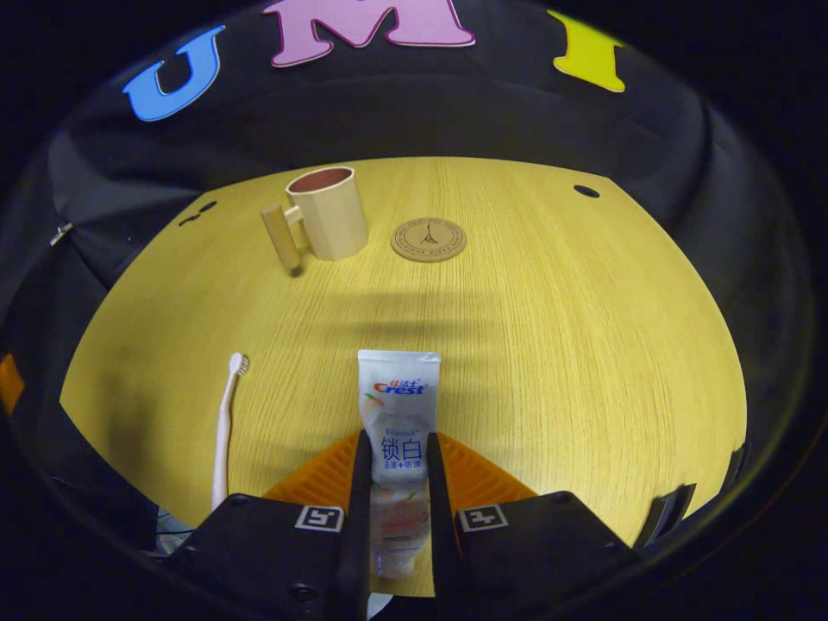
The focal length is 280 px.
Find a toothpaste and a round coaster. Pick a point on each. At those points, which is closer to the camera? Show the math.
Toothpaste: at (400, 373), depth ≈ 14.3 cm
Round coaster: at (427, 238), depth ≈ 31.0 cm
Compare the depths: 14.3 < 31.0
Answer: toothpaste
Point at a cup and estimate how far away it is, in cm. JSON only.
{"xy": [323, 197], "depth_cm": 24.4}
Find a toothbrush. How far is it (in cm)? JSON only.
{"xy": [240, 363], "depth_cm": 22.2}
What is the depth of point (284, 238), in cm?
25.2
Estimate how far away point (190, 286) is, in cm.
32.7
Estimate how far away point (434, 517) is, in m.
0.07
